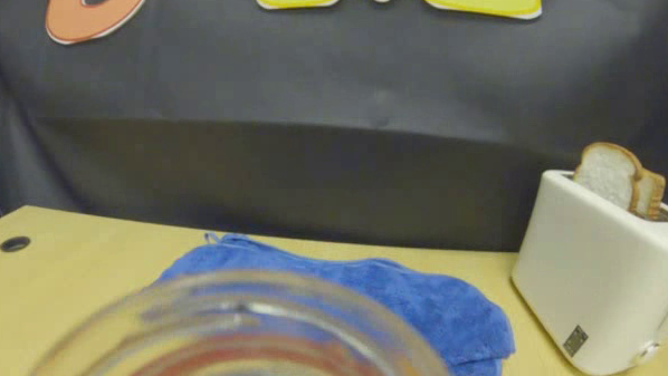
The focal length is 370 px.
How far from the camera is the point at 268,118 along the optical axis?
0.49m

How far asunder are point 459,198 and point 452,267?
0.370 ft

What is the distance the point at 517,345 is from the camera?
29.3 centimetres

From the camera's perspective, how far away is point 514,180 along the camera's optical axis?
0.48 m

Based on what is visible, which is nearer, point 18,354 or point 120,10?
point 18,354

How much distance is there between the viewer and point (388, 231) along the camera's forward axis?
0.54m

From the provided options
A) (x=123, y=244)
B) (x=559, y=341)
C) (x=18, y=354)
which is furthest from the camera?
(x=123, y=244)

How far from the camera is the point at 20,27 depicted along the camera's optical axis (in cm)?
42.3

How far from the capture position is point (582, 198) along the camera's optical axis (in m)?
0.30

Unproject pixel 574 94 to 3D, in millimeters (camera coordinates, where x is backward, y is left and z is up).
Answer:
(-414, -333, 156)

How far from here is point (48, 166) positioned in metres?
0.50

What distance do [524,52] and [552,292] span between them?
33.4cm

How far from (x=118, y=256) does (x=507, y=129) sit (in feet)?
1.79

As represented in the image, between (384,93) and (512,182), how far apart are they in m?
0.22

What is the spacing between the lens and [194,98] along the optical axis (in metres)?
0.49

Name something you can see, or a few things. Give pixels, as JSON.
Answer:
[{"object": "blue cloth", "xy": [399, 298]}, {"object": "white toaster", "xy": [611, 276]}]

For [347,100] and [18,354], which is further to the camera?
[347,100]

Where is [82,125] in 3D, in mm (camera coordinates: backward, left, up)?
(-486, 396, 130)
